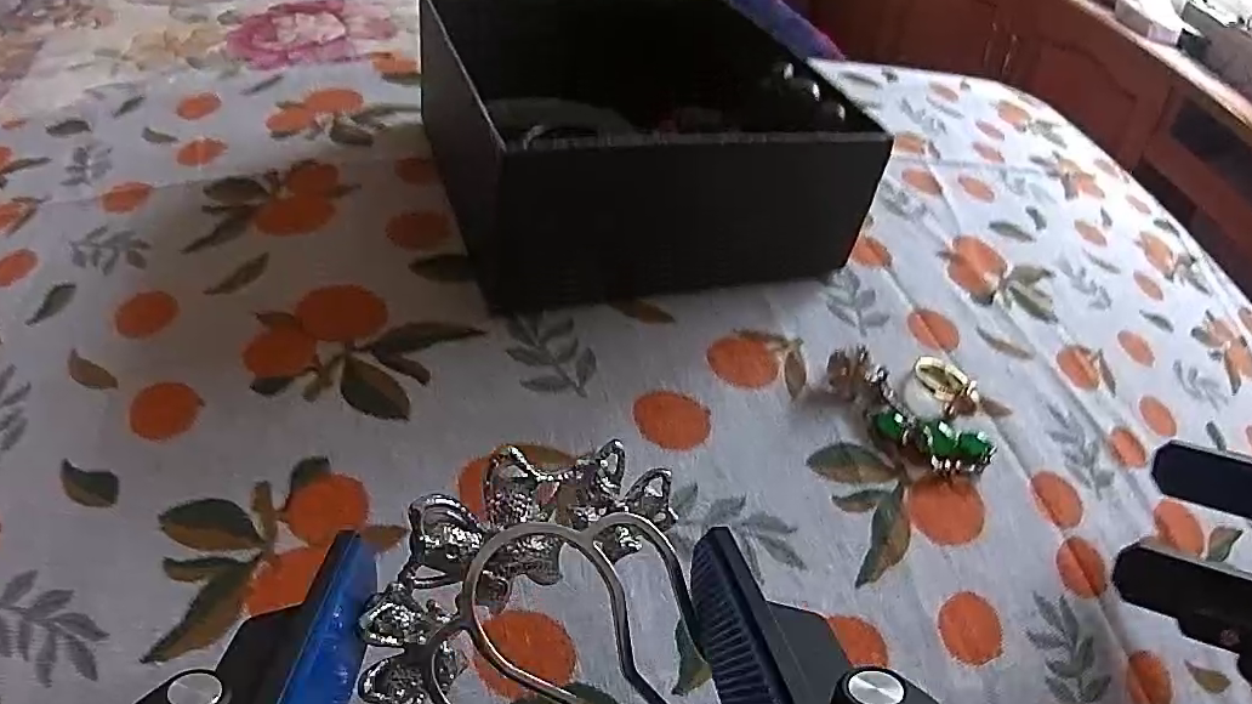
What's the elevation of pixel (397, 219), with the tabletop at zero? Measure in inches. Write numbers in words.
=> Zero inches.
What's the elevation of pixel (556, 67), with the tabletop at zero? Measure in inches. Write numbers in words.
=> One inch.
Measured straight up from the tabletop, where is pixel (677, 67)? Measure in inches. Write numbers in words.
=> One inch.
